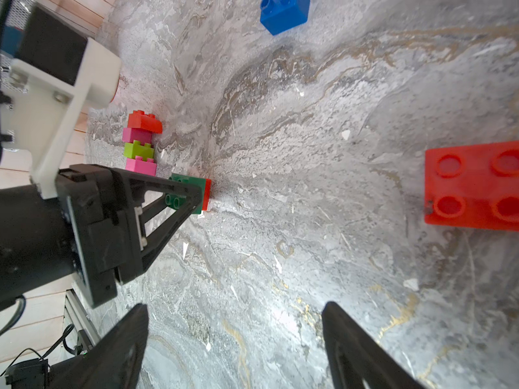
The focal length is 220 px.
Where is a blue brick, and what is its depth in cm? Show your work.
Pixel: (283, 13)
Edge pixels: (260, 17), (307, 17)
Size in pixels = 307 - 260 = 47 px
True size ≈ 3.6 cm
Depth = focal length × true size / size in pixels = 220 × 3.6 / 47 = 16.9 cm
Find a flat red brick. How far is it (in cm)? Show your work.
Pixel: (483, 185)
Edge pixels: (483, 144), (484, 228)
Size in pixels = √((484 - 483)² + (228 - 144)²) = 84 px
True size ≈ 3.1 cm
Depth = focal length × true size / size in pixels = 220 × 3.1 / 84 = 8.1 cm
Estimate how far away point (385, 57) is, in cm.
13.0
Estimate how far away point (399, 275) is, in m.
0.119
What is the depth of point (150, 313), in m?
0.307
